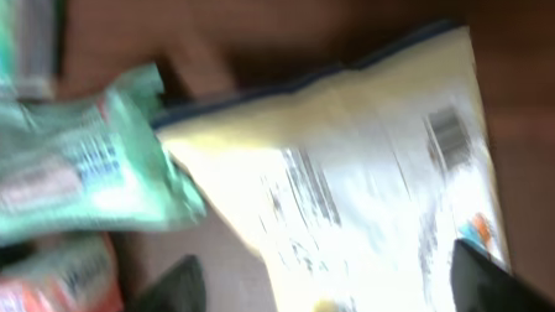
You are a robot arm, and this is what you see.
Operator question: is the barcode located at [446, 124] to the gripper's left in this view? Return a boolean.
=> False
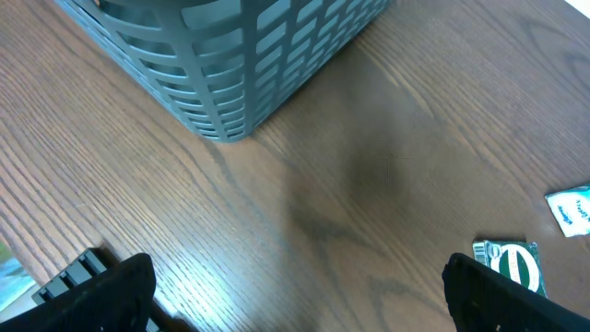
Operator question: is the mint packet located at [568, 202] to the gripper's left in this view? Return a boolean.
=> False
